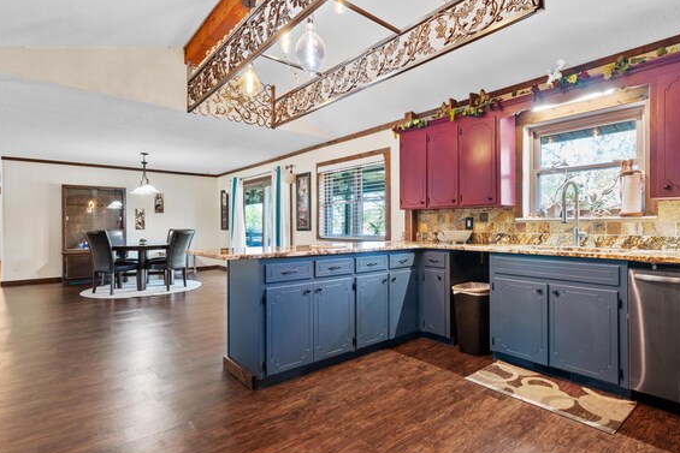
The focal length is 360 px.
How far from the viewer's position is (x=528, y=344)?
8.84ft

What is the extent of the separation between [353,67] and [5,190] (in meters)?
7.51

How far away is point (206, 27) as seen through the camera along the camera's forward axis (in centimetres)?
342

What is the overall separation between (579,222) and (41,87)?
4990mm

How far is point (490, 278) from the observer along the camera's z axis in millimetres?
2952

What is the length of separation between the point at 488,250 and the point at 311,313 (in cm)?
150

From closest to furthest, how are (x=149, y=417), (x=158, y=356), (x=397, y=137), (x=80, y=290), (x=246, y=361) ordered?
(x=149, y=417)
(x=246, y=361)
(x=158, y=356)
(x=397, y=137)
(x=80, y=290)

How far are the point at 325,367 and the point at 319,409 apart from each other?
0.67 meters

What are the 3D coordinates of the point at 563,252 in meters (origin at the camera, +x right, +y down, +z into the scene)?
(1.55, 0.18, 2.45)

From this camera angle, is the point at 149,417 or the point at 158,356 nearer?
the point at 149,417

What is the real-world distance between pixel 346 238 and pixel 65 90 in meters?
3.55

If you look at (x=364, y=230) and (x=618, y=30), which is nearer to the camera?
(x=618, y=30)

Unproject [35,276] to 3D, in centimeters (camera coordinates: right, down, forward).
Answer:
(-585, 97, 734)

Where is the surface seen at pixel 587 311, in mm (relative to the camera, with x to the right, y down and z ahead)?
(1669, 573, 2370)

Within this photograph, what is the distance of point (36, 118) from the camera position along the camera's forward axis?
4.53 meters

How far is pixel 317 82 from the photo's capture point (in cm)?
323

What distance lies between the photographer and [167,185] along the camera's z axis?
866 centimetres

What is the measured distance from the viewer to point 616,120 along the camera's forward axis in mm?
2819

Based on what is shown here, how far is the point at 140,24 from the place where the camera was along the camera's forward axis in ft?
10.7

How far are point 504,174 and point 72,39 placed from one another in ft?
13.1

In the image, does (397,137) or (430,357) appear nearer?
(430,357)

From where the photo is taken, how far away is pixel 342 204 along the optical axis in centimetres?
544

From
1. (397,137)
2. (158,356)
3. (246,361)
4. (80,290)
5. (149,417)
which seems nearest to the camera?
(149,417)
